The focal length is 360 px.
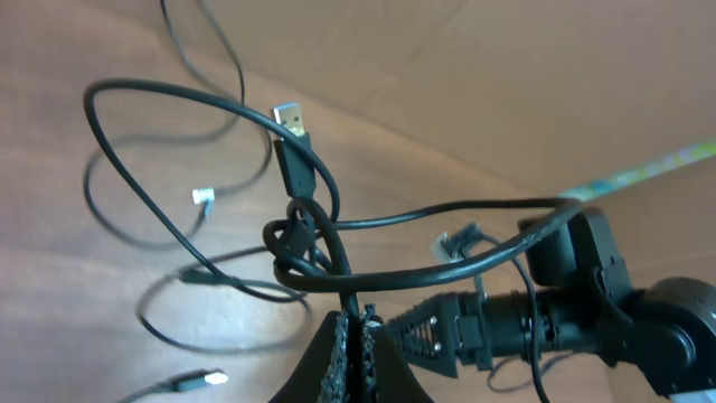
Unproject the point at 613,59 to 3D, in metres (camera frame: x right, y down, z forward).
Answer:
(0.433, -0.242, 0.612)

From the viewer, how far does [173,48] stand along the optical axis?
58.0cm

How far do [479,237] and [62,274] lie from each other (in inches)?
17.92

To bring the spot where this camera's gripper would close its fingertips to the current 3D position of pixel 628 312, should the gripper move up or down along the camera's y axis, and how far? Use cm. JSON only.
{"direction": "down", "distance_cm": 5.0}

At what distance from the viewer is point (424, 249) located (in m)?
0.716

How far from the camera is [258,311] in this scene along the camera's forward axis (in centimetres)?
50.3

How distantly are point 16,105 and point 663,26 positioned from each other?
2.969ft

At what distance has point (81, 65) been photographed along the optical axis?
49.5 cm

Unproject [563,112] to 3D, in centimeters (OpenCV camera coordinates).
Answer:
(41.5, -18.3, 73.5)

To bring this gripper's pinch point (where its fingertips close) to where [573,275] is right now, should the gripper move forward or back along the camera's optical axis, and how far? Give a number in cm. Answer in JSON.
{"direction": "forward", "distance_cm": 21.3}

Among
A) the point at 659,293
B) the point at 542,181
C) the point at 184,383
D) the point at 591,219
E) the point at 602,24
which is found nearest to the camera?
the point at 659,293

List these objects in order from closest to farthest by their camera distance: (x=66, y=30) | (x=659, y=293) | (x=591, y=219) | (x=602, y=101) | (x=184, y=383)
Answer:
(x=659, y=293) < (x=591, y=219) < (x=184, y=383) < (x=66, y=30) < (x=602, y=101)

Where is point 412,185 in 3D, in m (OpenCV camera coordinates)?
(0.111, -0.035, 0.762)

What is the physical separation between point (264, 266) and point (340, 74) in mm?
364

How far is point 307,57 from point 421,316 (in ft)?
1.598

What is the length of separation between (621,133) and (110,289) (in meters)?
0.979

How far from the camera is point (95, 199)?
0.446m

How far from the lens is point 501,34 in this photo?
1.874 feet

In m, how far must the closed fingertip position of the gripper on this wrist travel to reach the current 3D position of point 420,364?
0.237

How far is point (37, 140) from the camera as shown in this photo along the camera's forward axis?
1.432 ft

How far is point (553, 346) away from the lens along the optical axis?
312 mm

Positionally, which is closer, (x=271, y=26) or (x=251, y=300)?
(x=251, y=300)

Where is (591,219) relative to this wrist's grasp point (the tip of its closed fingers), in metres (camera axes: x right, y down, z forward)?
(0.195, -0.019, 0.206)

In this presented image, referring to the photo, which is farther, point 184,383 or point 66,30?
point 66,30

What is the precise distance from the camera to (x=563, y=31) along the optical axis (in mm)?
564

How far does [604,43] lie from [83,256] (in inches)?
31.64

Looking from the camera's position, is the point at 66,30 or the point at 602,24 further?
the point at 602,24
